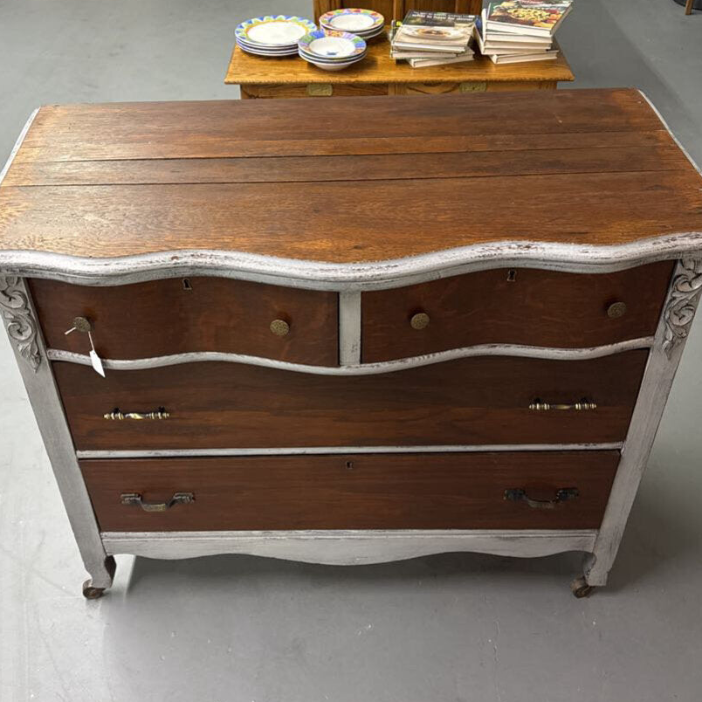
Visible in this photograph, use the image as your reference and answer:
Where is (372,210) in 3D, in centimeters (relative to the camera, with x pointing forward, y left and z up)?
(146, -4, 24)

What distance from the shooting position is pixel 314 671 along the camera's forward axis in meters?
1.81

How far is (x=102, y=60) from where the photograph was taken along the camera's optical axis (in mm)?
4564

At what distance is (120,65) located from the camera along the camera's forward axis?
178 inches

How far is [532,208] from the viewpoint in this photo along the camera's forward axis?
146 centimetres

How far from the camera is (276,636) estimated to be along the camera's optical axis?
1880mm

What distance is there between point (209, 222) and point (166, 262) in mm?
134

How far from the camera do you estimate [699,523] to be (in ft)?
7.00

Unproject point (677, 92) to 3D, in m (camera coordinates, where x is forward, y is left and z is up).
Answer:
(4.15, -1.58, 1.25)

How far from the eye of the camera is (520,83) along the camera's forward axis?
2.85 m

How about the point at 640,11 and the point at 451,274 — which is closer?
the point at 451,274

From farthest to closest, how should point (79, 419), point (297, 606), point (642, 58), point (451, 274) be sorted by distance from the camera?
point (642, 58)
point (297, 606)
point (79, 419)
point (451, 274)

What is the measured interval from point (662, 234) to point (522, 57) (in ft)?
5.56

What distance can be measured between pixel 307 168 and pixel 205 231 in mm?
296

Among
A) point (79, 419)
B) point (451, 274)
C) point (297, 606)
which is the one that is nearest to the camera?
point (451, 274)

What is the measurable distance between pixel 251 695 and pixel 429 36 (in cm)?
212

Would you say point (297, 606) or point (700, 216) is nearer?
point (700, 216)

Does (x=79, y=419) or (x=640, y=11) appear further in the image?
(x=640, y=11)

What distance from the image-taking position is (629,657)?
1841mm

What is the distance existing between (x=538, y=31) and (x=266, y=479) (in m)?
1.89

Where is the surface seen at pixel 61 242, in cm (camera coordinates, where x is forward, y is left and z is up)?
(138, 47, 18)

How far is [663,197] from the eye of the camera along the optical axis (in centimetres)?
149

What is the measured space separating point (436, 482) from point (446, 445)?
101 mm
